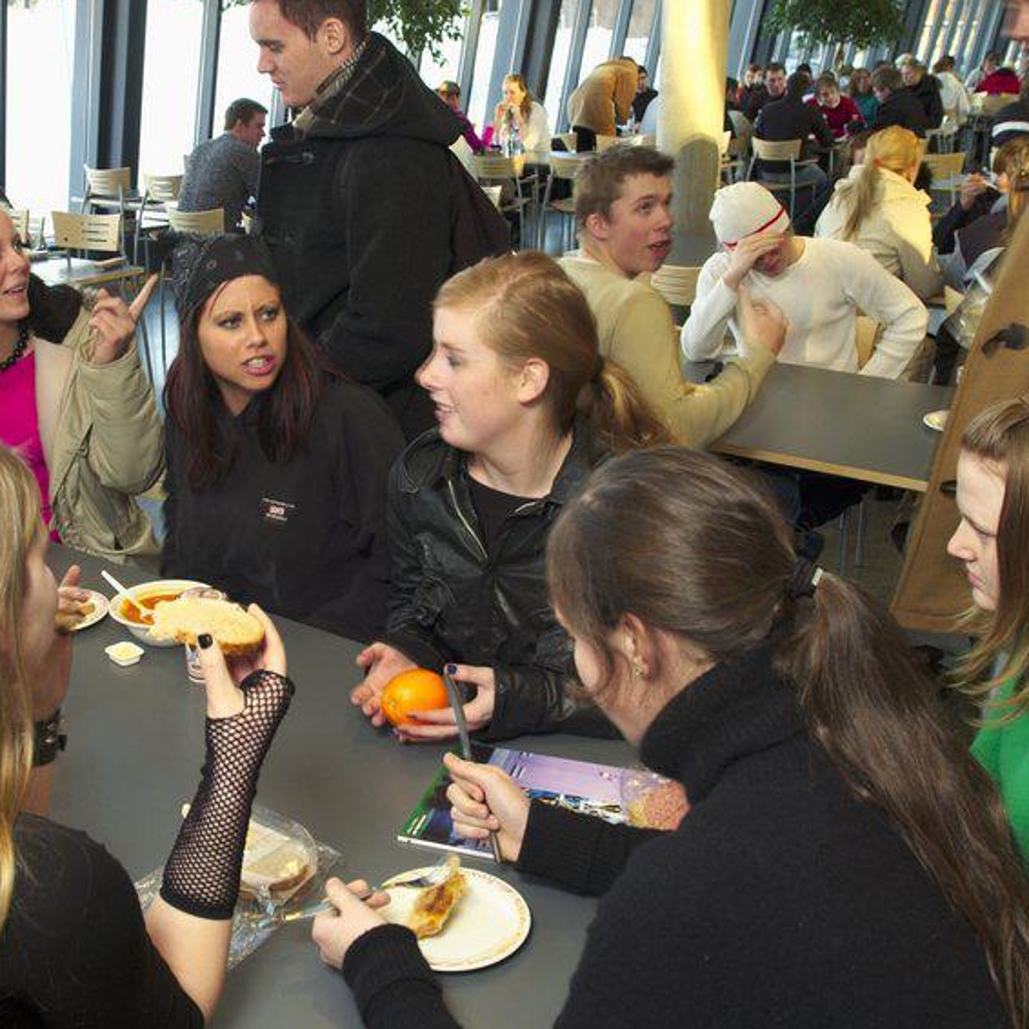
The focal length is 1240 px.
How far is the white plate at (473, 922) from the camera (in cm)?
134.0
